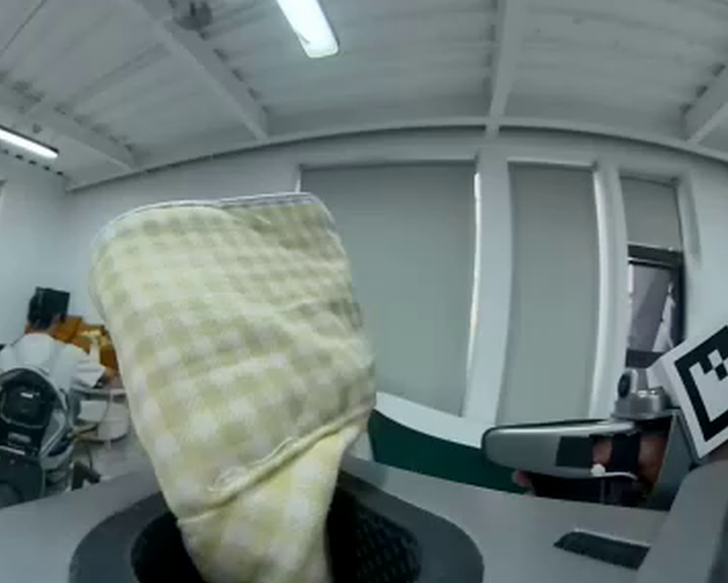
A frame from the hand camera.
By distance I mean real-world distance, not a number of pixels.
Input: How far is pixel [416, 258] away from pixel [365, 201]? Round it.
Output: 65 cm
Input: how far away is pixel [416, 258] from the camera in this shot
Round it.
Output: 255 cm
Input: Is it more than 100 cm from the camera to pixel [365, 201]?
Output: yes
Input: Looking at this photo, what's the depth of pixel [113, 166]? Round it.
Output: 289 cm
Input: Can you tell how far pixel [465, 111] is from the camera? Round it.
Output: 227 cm
Input: How far apart, point to point, are pixel [70, 307] and pixel [113, 166]? Round it.
Output: 205 cm
Input: Distance of pixel [3, 250] from the lens? Round it.
Output: 221 cm
Input: what is distance of pixel [131, 148] to the camera
Round it.
Output: 268 cm
